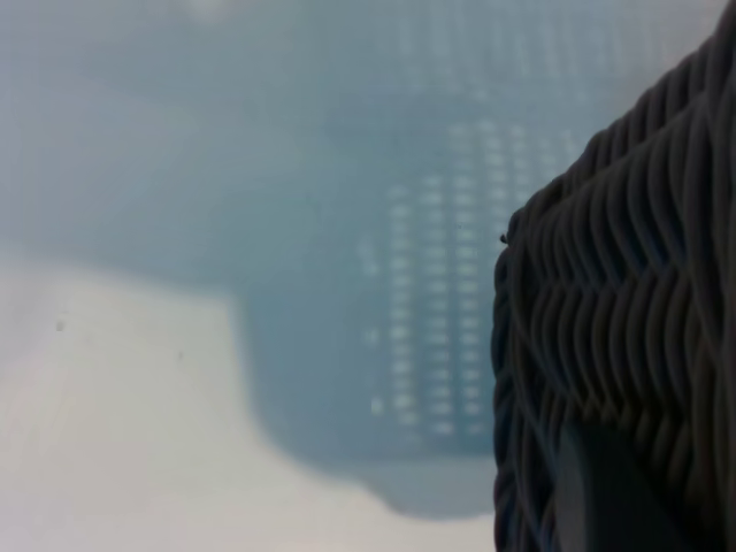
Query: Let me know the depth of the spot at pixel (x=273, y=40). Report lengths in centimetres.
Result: 20.7 cm.
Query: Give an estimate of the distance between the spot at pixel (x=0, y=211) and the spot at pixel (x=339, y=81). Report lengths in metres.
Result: 0.116 m.
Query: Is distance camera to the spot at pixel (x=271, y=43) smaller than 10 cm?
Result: No.
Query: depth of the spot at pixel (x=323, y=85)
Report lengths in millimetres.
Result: 212 mm.
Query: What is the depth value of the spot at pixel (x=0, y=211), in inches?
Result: 7.1 in.
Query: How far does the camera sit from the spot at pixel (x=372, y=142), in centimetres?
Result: 21.5 cm.
